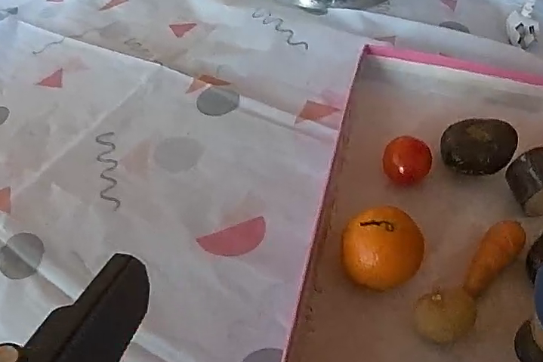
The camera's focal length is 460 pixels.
If the carrot @ x=501, y=242 is struck on the side facing toward the tomato @ x=405, y=158, which way does it get knocked from the camera's view, right or left? Return JSON. Answer: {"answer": "right"}
To bring the tomato @ x=405, y=158 horizontally closer to the carrot @ x=501, y=242, is moving it leftward in the image the wrong way? Return JSON. Answer: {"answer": "yes"}
